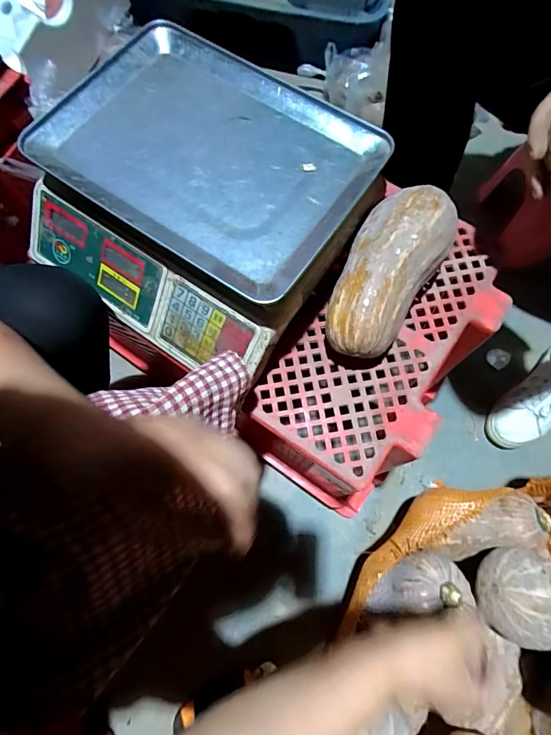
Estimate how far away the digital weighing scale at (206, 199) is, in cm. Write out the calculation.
Opposite edges: (28, 126), (301, 307)
True size: about 37.5 cm
Size in the image = sqrt((301 - 28)^2 + (307 - 126)^2) = 328 px
Focal length: about 370 px
Depth = focal length * true size / size in the image = 370 * 37.5 / 328 = 42.3 cm
